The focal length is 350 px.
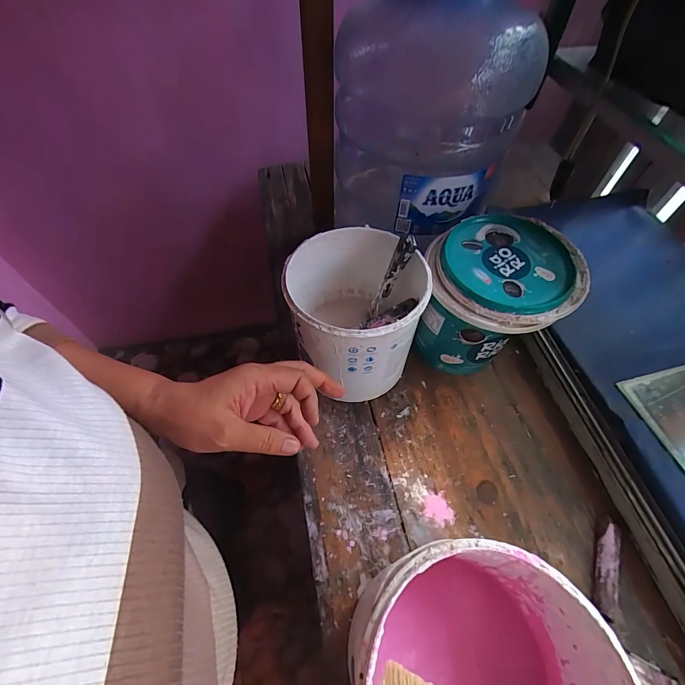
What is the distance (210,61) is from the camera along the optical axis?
58.1cm

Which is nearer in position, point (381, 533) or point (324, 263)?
point (381, 533)

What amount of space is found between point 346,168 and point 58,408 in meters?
0.54

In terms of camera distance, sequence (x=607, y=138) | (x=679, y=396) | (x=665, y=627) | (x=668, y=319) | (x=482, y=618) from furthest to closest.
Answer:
(x=607, y=138), (x=668, y=319), (x=679, y=396), (x=665, y=627), (x=482, y=618)

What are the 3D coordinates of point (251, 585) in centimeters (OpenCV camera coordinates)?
(-23.9, 63.7, 90.7)

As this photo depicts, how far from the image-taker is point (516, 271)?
1.378 feet

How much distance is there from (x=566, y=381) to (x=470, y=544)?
0.35m

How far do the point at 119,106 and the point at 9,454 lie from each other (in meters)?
1.06

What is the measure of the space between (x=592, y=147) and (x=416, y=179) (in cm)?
44.6

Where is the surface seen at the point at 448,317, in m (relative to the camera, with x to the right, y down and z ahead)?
(0.136, -0.032, 0.444)

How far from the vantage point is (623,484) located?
42.5 cm

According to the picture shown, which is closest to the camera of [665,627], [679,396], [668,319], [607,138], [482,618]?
[482,618]

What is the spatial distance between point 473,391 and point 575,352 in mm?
156

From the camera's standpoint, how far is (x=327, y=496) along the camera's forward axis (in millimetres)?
444

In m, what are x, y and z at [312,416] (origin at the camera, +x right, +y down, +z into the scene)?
(-0.025, 0.063, 0.291)

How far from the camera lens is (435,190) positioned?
0.46 metres

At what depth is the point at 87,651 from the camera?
0.500 ft

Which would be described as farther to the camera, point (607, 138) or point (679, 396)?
point (607, 138)

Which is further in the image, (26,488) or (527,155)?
(527,155)

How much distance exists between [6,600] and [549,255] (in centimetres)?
53.6

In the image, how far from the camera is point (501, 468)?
467 mm

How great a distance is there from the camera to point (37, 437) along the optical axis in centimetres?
17.6

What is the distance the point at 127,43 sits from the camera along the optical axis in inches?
30.16
